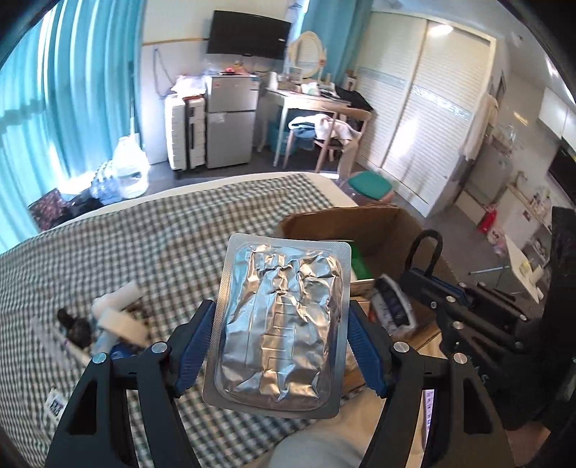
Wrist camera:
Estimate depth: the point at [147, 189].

About 4.8 feet

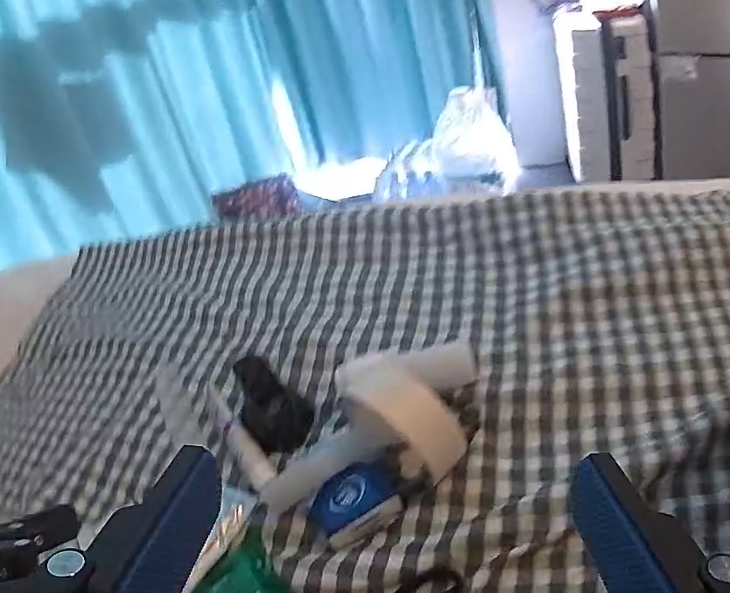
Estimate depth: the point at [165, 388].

About 1.6 feet

